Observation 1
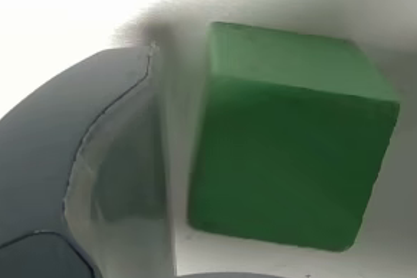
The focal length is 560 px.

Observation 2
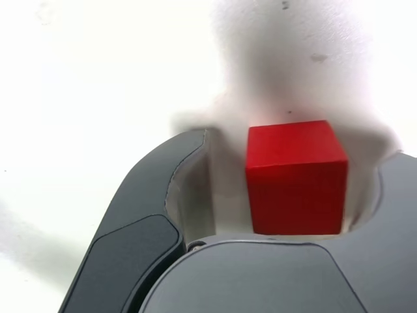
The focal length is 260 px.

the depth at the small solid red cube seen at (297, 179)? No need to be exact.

Maybe 0.10 metres.

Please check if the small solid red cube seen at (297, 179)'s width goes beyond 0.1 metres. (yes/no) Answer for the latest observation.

no

